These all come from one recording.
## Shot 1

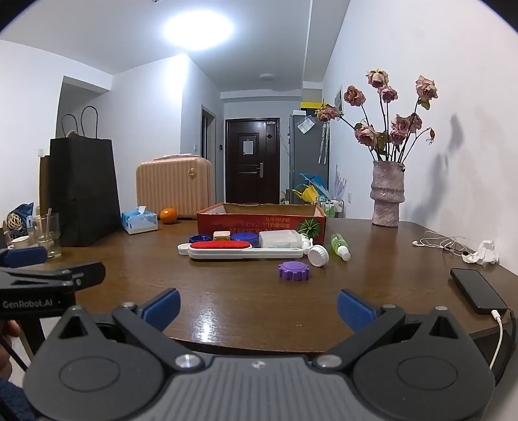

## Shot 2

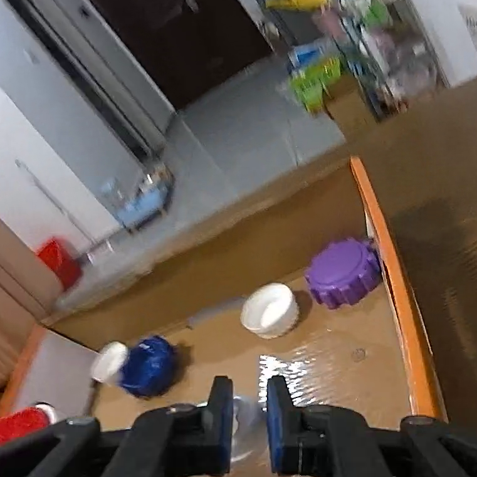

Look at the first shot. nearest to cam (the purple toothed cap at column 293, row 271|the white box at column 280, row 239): the purple toothed cap
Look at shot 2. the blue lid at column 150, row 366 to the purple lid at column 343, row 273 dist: 165 mm
